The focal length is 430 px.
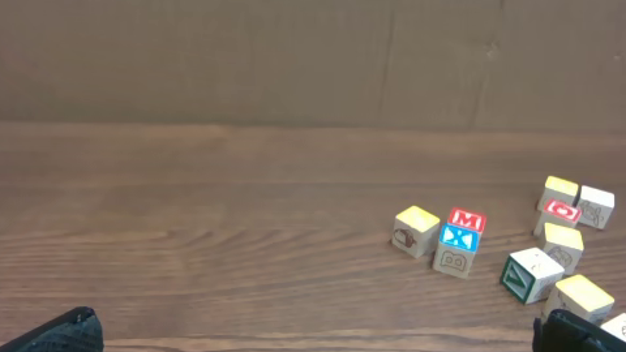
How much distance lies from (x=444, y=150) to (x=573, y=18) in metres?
0.25

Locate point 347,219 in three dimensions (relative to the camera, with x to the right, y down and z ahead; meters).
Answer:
(0.034, 0.043, 0.418)

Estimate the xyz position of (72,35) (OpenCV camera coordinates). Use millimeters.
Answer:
(-304, -177, 536)

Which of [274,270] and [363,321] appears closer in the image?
[363,321]

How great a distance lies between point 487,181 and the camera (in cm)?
49.9

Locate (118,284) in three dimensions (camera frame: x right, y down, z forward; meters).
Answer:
(-0.151, 0.084, 0.326)

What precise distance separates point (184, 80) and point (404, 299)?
413 mm

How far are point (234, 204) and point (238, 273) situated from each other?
102 mm

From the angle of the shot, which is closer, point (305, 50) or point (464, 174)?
point (464, 174)

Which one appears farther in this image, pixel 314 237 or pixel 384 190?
pixel 384 190

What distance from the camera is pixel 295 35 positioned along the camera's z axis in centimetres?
55.5

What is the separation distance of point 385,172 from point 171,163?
25.2 cm

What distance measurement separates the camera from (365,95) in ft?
1.97

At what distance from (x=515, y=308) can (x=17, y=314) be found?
368 millimetres

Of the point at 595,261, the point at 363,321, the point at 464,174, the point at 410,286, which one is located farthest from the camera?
the point at 464,174

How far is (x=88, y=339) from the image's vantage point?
3.51 inches

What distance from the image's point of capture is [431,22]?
1.838 ft

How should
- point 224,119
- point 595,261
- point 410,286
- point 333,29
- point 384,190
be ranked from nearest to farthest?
point 410,286 → point 595,261 → point 384,190 → point 333,29 → point 224,119

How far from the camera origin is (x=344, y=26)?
1.816ft

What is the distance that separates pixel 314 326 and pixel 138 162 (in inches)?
12.13

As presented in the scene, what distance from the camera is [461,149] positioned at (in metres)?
0.57

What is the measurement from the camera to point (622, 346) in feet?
0.24

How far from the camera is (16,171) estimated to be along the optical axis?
464 millimetres
